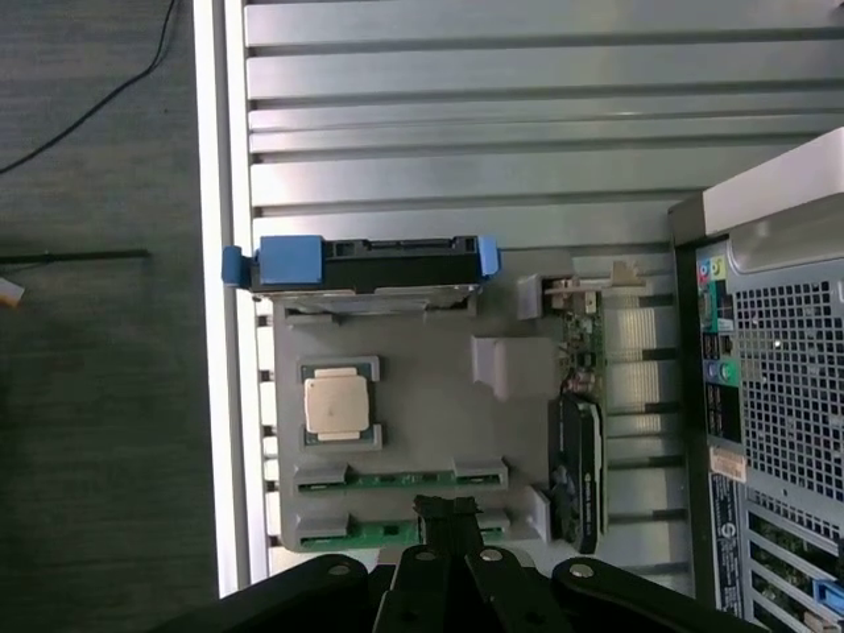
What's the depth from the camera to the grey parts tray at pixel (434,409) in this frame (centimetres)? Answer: Roughly 36.9 centimetres from the viewpoint.
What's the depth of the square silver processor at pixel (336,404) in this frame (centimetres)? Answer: Roughly 35.6 centimetres from the viewpoint.
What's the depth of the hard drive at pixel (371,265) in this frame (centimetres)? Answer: Roughly 22.3 centimetres from the viewpoint.
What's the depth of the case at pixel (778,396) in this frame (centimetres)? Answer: Roughly 29.5 centimetres from the viewpoint.
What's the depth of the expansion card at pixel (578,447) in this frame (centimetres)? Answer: Roughly 30.3 centimetres from the viewpoint.
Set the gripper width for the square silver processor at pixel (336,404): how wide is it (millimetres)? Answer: Roughly 43 millimetres.
